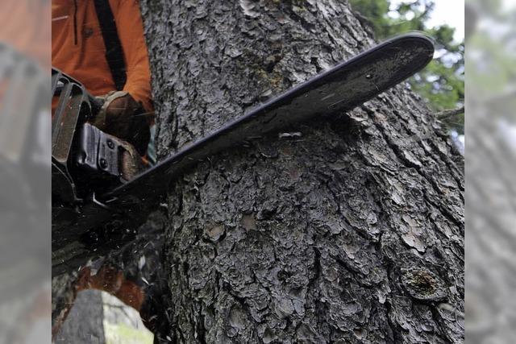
(1) Are the camera and the work glove separated by more than 3.7 feet?
Solution: Yes.
(2) Nearer to camera: pixel (93, 14), or pixel (67, 216)?
Solution: pixel (67, 216)
(3) Report the depth value at pixel (362, 66). Give it in feet.
Solution: 4
(4) Taking depth into account, what's the distance between the work glove near (124, 119) and pixel (93, 14) in feet?
Solution: 1
(5) Range to pixel (389, 120) in feet?
Solution: 4
